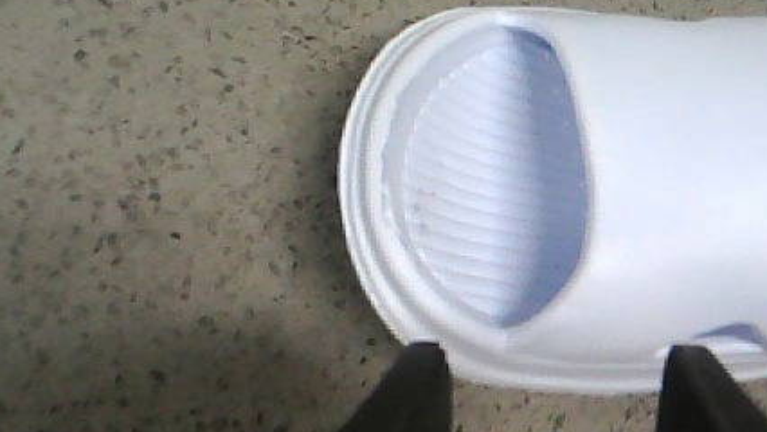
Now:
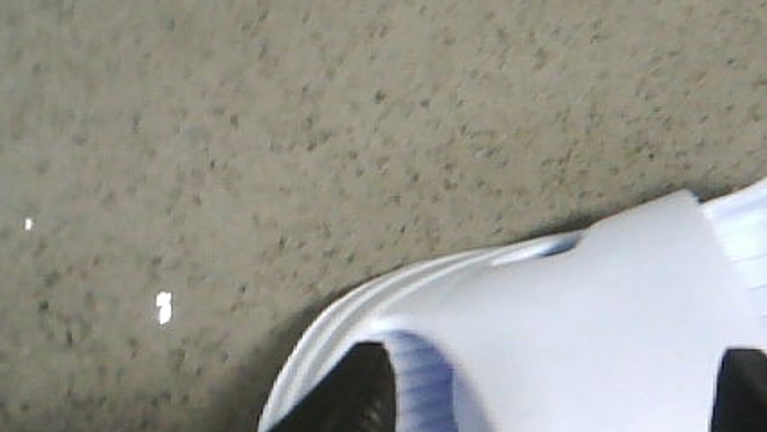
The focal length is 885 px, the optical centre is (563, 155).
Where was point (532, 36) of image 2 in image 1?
out of view
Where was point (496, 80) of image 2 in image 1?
out of view
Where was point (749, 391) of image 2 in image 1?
on the gripper
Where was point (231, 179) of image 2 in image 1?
out of view
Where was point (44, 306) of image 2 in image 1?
out of view
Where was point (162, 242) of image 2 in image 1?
out of view
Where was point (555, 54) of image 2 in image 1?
out of view
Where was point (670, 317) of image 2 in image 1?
out of view
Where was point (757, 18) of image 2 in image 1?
out of view
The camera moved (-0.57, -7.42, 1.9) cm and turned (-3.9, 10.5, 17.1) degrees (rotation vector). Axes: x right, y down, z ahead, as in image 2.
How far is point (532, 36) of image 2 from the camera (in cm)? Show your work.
Same point in image 1: out of view, so can't triangulate
Depth by eye ≈ 31.0 cm
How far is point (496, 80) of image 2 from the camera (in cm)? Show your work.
Same point in image 1: out of view, so can't triangulate
Depth by eye ≈ 29.1 cm
